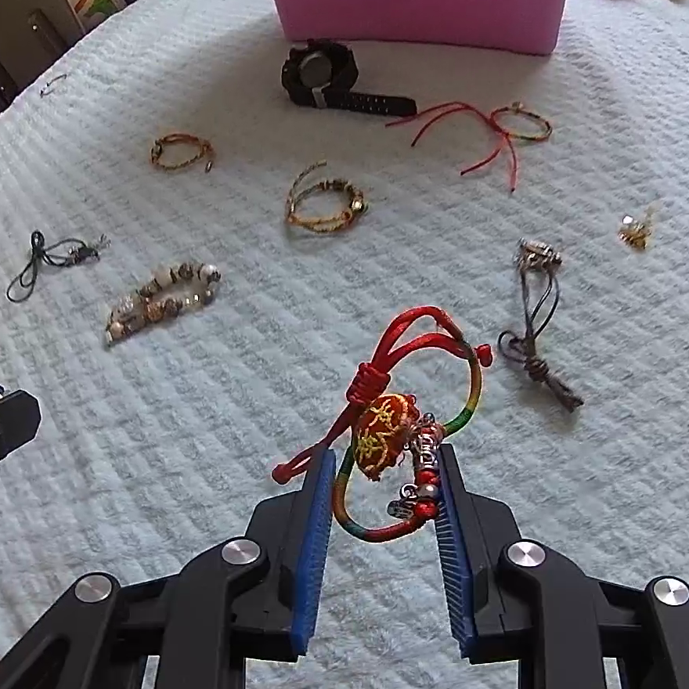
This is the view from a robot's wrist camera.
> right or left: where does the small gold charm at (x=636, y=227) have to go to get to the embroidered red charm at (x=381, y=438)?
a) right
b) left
b)
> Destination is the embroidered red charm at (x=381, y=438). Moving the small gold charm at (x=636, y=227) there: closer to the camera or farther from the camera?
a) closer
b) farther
a)
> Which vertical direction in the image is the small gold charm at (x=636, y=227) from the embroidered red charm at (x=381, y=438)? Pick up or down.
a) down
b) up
b)
